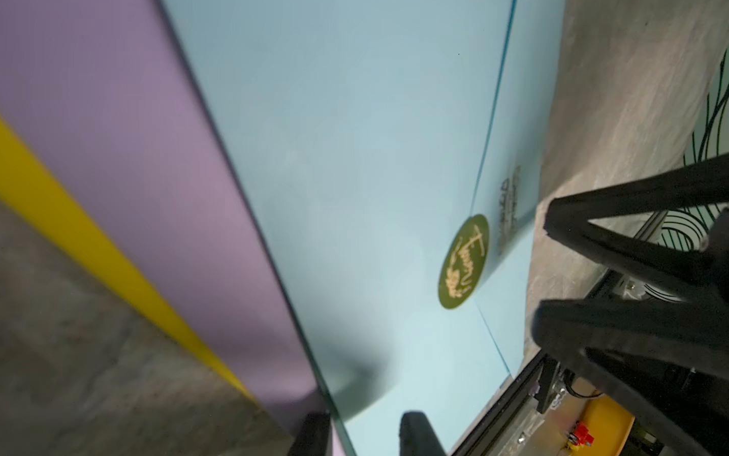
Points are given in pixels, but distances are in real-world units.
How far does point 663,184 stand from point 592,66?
0.179ft

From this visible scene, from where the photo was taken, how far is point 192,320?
0.210 feet

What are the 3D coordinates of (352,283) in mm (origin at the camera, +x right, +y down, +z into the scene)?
(-3, 14, 89)

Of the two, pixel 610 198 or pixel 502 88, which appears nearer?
pixel 502 88

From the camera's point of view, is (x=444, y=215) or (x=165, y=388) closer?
(x=165, y=388)

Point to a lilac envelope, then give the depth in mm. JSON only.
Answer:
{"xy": [122, 105], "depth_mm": 46}

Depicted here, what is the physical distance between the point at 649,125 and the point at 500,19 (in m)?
0.25

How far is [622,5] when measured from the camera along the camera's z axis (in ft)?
0.48

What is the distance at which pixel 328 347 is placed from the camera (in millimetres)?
91

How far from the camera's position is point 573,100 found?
146mm

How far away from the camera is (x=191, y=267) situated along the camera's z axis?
0.06 metres

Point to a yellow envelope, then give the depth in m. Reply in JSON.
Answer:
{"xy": [15, 148], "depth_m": 0.041}

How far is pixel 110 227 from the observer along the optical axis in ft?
0.17

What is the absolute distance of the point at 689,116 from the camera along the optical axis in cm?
36.7

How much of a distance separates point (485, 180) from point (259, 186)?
0.266 ft

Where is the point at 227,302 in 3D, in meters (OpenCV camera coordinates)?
(-0.027, 0.014, 0.068)

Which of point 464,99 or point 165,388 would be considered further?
point 464,99

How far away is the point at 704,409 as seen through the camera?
108mm

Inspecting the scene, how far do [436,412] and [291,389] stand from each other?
95mm
